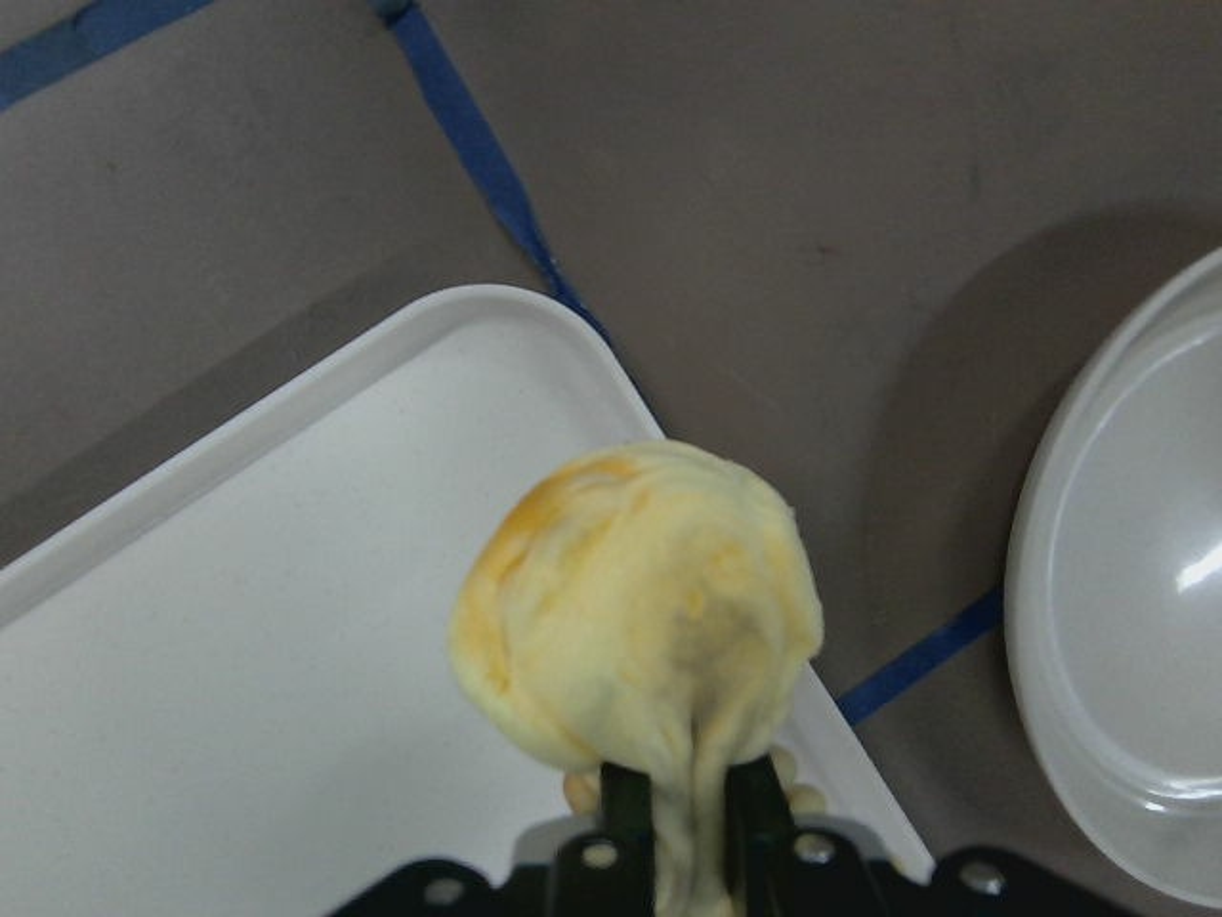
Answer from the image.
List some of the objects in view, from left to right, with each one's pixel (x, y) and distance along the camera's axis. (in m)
- white tray: [228, 688]; 0.209 m
- white bowl: [1114, 577]; 0.255 m

